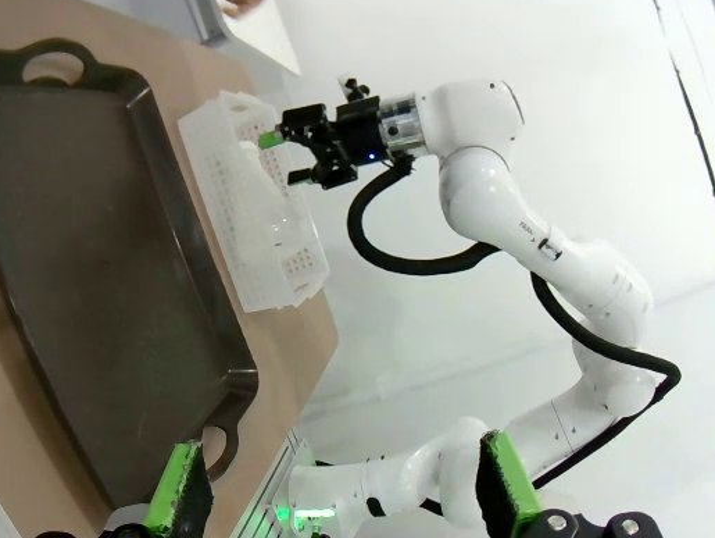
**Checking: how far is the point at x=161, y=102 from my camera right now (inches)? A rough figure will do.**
Roughly 23 inches

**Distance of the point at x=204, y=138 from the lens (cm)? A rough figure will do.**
Roughly 59 centimetres

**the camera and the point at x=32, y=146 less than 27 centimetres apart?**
No

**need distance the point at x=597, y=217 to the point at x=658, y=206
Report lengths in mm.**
Roughly 216 millimetres

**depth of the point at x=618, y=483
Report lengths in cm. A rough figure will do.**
Roughly 161 centimetres

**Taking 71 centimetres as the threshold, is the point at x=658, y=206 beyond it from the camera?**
Yes

